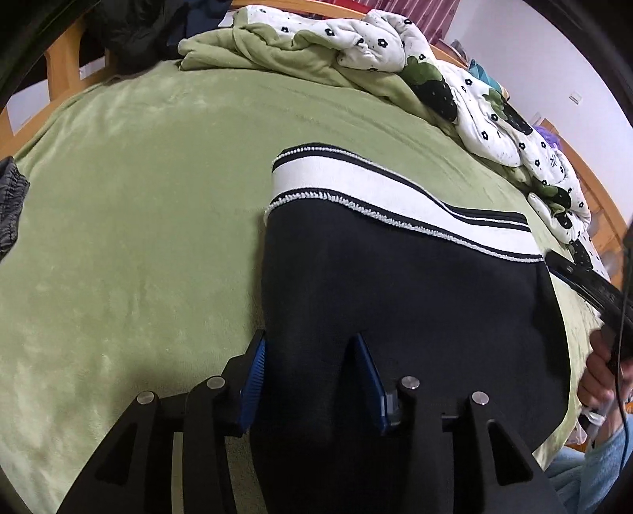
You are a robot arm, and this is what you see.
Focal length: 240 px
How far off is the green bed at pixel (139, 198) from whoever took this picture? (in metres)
Approximately 0.175 metres.
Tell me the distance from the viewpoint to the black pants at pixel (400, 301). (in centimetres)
Approximately 13.1 centimetres.
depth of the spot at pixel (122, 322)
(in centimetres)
Approximately 12.4 centimetres.
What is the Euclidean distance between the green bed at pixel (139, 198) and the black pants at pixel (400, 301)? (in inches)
Approximately 9.1 inches.
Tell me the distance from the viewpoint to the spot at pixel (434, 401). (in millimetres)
Approximately 62 millimetres.
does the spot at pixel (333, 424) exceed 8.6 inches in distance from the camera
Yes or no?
No.
